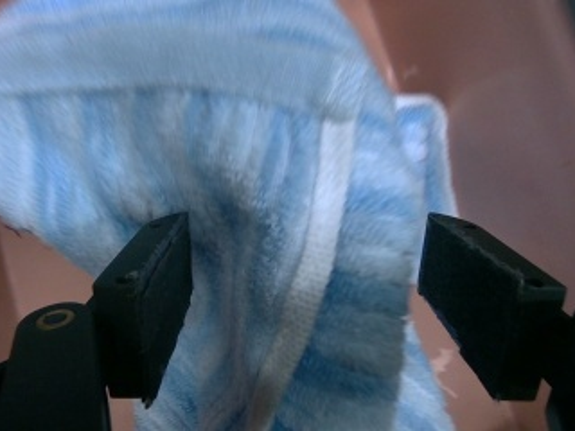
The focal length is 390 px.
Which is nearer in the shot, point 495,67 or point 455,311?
point 455,311

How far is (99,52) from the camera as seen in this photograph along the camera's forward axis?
124 millimetres

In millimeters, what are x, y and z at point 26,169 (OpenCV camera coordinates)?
(-84, -15, 121)

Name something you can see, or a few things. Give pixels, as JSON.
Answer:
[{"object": "cloth", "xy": [270, 207]}]

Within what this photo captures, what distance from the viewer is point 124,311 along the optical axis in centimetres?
6.6

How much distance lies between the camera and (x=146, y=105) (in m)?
0.122

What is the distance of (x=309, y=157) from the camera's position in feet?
0.307

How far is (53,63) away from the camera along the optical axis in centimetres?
11.6

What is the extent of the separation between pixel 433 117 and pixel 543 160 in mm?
56

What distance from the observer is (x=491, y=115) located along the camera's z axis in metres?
0.187

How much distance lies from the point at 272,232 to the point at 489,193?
0.435ft

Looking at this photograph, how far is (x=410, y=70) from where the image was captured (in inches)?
7.30

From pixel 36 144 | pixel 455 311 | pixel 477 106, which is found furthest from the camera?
pixel 477 106

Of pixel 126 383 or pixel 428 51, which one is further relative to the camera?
pixel 428 51

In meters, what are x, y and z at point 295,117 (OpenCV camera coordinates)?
(0.002, -0.027, 0.108)

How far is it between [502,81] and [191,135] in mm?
155

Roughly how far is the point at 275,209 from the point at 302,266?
17mm

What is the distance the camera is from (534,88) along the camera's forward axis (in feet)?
0.626
